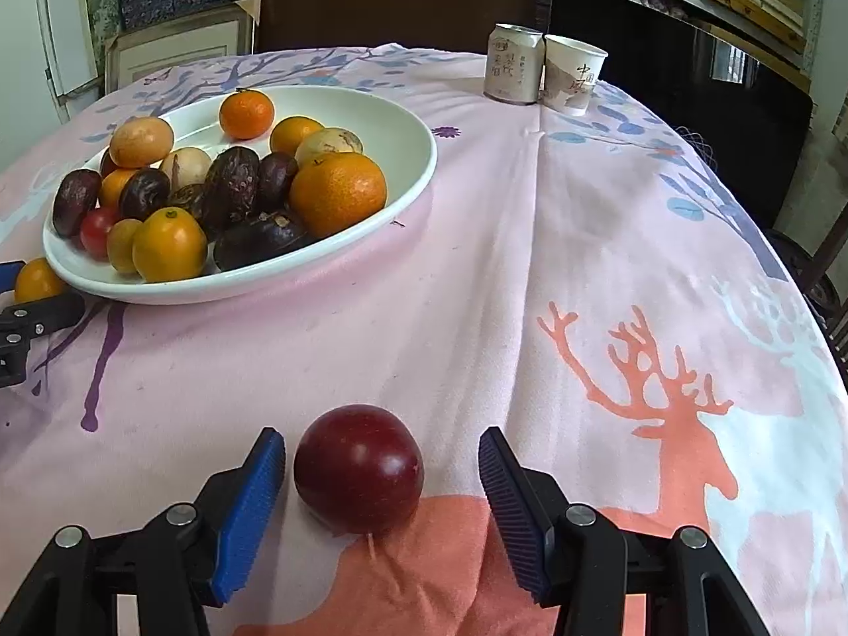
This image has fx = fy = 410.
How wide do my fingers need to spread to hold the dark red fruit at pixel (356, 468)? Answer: About 36 millimetres.
